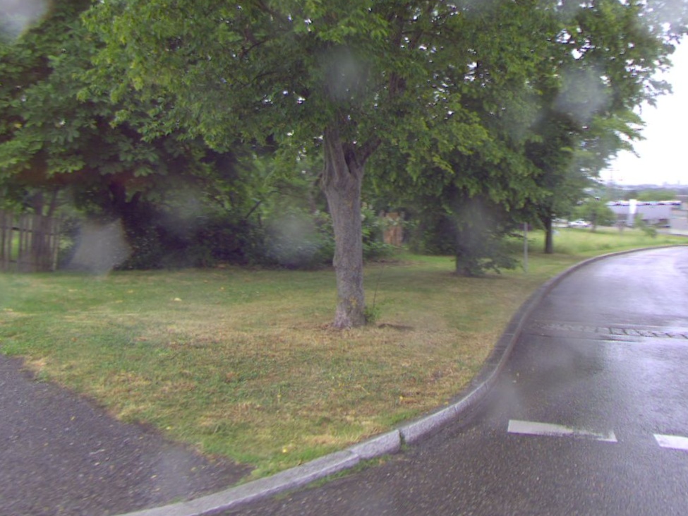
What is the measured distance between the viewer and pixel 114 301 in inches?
336

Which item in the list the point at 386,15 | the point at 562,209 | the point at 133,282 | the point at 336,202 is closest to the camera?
the point at 386,15

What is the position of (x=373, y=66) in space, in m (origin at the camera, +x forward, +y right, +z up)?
(7.42, 0.32, 2.00)

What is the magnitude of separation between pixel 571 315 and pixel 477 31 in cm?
507

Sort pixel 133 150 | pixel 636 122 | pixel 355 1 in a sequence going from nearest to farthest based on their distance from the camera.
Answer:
pixel 355 1 → pixel 133 150 → pixel 636 122

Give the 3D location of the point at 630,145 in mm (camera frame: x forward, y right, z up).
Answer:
(27508, 11605, 4341)

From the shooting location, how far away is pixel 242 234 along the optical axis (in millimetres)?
17786

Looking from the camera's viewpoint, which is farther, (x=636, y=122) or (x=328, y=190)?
(x=636, y=122)

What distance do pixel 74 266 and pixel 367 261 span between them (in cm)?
724

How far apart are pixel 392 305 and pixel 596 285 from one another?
685 cm

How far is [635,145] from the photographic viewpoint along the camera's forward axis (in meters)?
27.7

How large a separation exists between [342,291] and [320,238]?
10.4 meters

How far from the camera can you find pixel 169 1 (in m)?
5.00

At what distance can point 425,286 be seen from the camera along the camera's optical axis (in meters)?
12.0

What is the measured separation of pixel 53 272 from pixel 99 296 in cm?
313

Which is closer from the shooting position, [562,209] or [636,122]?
[636,122]

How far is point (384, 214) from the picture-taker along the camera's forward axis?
22240 millimetres

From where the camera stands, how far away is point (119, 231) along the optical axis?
15.5 metres

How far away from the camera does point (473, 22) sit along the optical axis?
6.06 metres

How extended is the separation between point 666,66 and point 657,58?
31 centimetres

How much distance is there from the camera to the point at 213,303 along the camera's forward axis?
8.80 metres

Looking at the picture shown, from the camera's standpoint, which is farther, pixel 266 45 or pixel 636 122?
pixel 636 122

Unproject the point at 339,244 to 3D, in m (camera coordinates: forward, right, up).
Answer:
(8.33, -0.05, 0.16)
